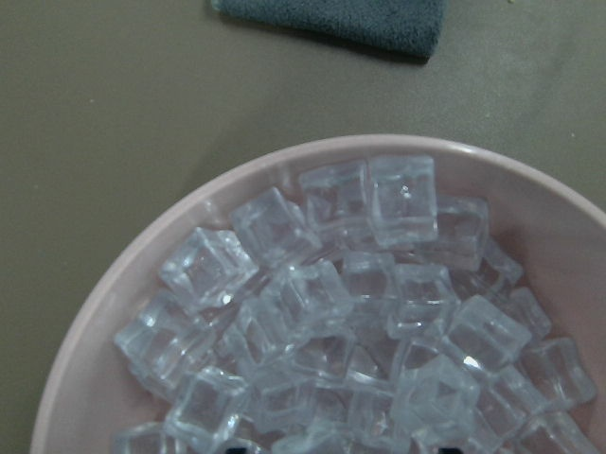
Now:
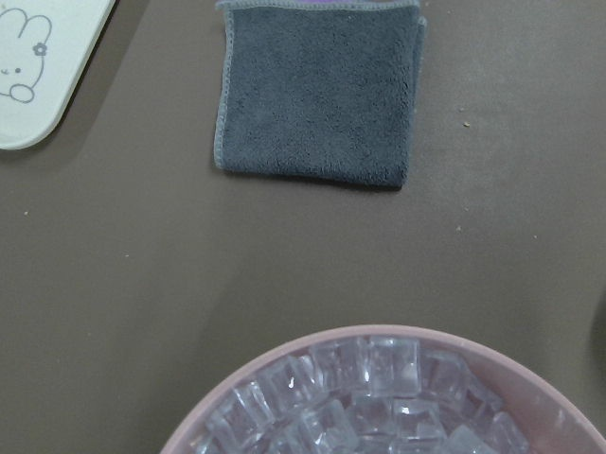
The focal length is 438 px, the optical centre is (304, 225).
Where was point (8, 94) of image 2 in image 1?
out of view
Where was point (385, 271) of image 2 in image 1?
hidden
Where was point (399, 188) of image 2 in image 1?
[425, 61]
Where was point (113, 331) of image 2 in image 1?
[64, 186]
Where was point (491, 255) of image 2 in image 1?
[521, 150]
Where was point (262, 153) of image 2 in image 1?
out of view
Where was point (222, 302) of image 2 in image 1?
[201, 167]
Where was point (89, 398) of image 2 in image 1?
[27, 261]
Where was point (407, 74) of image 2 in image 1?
out of view
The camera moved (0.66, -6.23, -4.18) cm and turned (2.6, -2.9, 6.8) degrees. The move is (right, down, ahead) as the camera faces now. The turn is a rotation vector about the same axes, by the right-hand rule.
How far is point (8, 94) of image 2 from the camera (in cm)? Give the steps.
In image 1: out of view, so can't triangulate
Depth ≈ 30.0 cm
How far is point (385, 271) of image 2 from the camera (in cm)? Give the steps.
In image 1: hidden, so can't triangulate
Depth ≈ 27.3 cm
